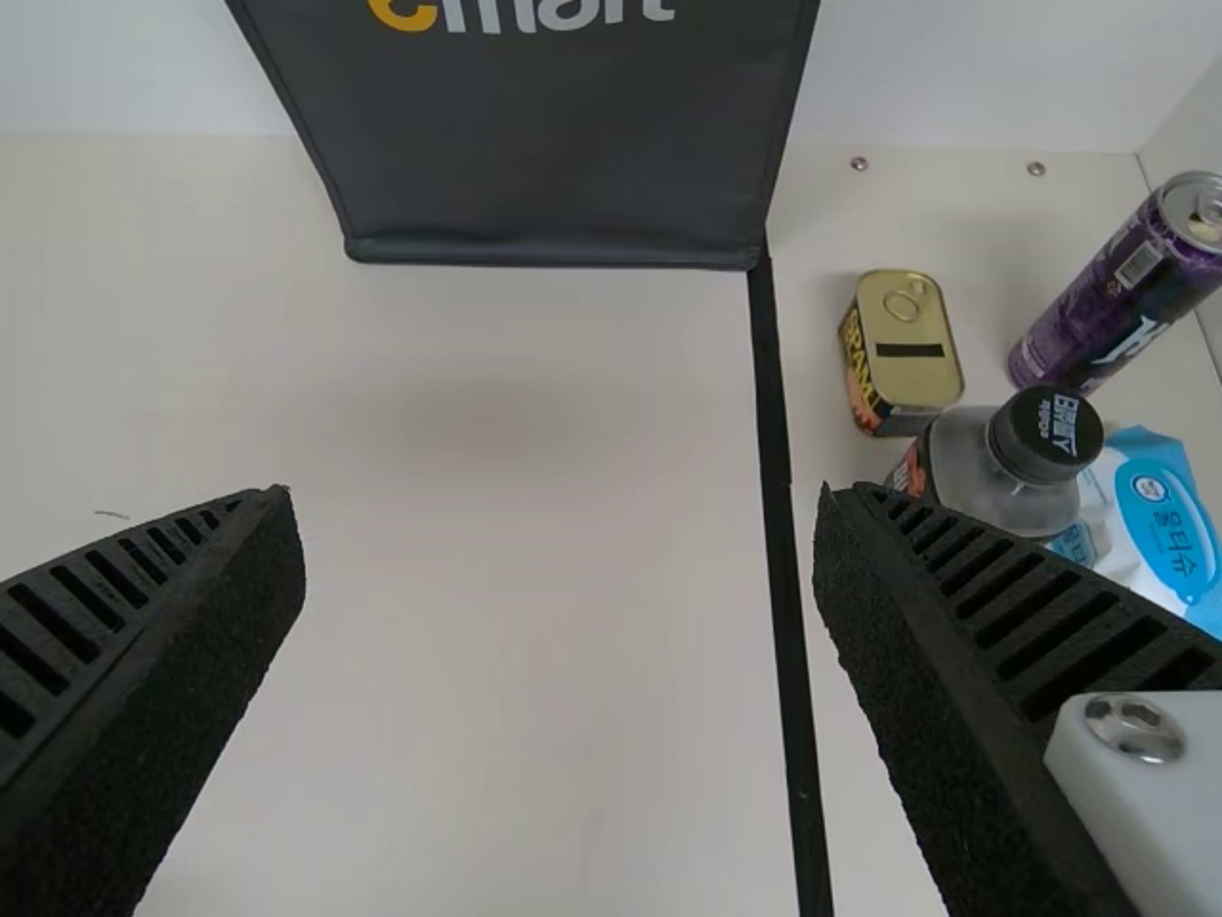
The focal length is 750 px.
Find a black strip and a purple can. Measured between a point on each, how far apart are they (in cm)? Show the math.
Black strip: pixel (812, 870), depth ≈ 38.6 cm
Purple can: pixel (1152, 276), depth ≈ 39.3 cm
Offset across the image ≈ 36.0 cm
Depth offset = 39.3 − 38.6 = 0.7 cm
Total distance = √(offset across the image² + depth offset²) = √(36.0² + 0.7²) = 36.0 cm
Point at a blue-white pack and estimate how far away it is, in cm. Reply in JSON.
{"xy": [1142, 533], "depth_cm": 41.1}
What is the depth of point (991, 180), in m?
0.602
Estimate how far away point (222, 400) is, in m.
0.496
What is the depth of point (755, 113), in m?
0.436
